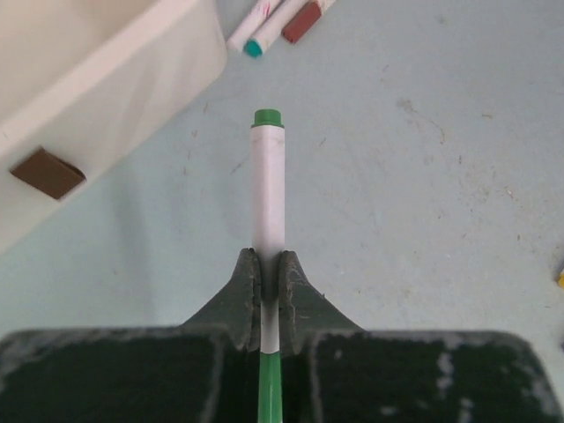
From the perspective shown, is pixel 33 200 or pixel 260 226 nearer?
pixel 260 226

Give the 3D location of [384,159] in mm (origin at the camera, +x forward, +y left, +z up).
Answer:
(255, -69, 35)

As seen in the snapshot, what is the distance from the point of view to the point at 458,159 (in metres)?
0.255

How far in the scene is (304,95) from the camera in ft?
0.859

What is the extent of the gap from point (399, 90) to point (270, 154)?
6.82 inches

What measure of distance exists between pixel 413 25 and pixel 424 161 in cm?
10.0

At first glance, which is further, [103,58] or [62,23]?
[62,23]

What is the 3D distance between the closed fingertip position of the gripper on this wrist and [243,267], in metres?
0.032

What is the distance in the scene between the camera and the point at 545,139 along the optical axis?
0.843ft

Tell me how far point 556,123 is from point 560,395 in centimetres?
17.6

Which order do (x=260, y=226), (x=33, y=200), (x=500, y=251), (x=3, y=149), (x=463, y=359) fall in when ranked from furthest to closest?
(x=500, y=251)
(x=33, y=200)
(x=3, y=149)
(x=260, y=226)
(x=463, y=359)

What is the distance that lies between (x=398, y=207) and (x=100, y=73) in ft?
0.623

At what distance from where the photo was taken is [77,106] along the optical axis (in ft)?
0.612

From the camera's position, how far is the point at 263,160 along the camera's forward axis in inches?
4.97

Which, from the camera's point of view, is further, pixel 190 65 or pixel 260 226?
pixel 190 65

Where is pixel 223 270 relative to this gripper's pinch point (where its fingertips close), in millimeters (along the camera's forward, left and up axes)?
(95, 35, -20)

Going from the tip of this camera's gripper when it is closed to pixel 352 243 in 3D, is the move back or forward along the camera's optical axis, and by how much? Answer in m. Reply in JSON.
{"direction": "forward", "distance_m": 0.097}

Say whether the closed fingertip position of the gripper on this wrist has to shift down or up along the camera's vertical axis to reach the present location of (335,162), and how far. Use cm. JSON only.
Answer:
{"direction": "up", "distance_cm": 5.1}

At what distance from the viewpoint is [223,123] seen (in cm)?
25.9

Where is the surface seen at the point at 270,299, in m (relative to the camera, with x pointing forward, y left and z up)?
(0.097, 0.003, -0.022)

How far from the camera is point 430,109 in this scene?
10.24 inches

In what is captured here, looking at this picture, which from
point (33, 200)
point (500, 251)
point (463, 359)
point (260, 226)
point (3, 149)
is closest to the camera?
point (463, 359)

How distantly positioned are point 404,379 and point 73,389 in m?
0.028

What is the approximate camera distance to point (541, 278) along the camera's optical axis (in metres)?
0.243

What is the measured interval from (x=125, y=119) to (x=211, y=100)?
62 mm

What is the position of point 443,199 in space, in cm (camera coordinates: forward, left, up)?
(25.1, -10.7, 0.8)

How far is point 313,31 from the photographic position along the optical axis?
0.269 meters
